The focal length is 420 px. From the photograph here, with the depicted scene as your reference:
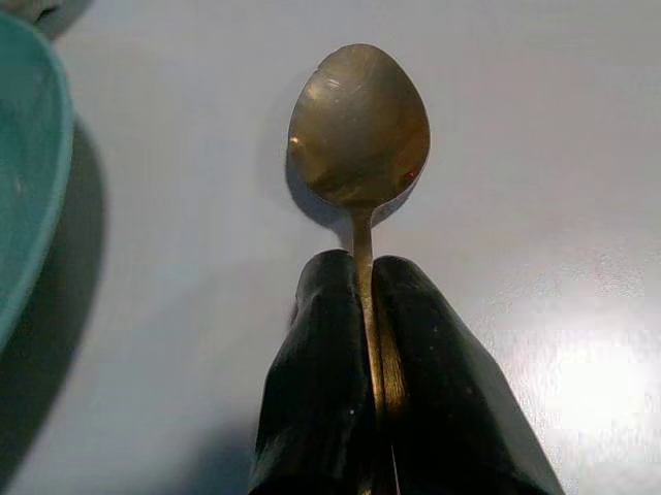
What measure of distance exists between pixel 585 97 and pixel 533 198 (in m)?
0.040

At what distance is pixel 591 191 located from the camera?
0.115 m

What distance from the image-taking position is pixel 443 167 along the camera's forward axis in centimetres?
12.4

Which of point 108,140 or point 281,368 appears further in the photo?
point 108,140

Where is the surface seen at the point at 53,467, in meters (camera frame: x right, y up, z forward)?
(-0.070, -0.057, 0.107)

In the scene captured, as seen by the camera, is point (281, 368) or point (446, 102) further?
point (446, 102)

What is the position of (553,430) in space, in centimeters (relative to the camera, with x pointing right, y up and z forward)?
(5.0, -4.2, 9.3)

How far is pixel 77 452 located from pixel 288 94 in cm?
12.2

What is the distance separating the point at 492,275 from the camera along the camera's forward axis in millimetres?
110

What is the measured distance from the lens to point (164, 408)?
0.108 meters

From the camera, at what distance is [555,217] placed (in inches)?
4.47

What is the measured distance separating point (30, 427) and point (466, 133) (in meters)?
0.148

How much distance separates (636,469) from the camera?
0.289 ft

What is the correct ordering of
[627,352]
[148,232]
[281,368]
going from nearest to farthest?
[281,368] → [627,352] → [148,232]

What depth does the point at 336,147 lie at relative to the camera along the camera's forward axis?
121 millimetres

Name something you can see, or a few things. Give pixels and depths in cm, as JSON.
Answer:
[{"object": "brass-coloured metal spoon", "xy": [359, 130], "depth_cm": 12.1}]

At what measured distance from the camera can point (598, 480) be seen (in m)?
0.088

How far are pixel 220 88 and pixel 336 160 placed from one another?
6.2 centimetres
